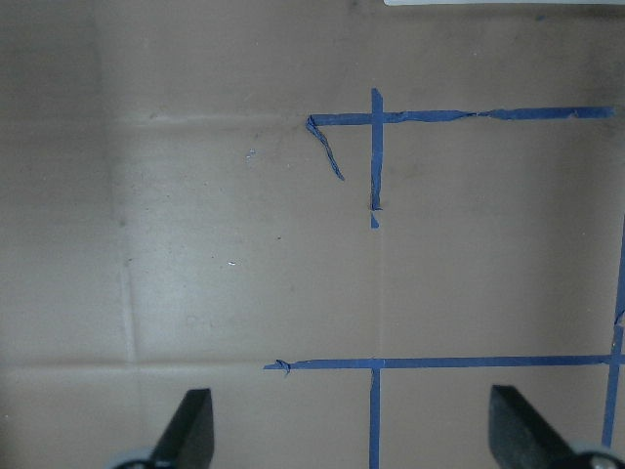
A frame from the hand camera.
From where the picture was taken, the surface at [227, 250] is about 442 millimetres away.
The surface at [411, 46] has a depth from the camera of 405 millimetres.
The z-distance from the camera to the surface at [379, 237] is 436 millimetres.
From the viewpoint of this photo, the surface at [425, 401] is 464 millimetres away.
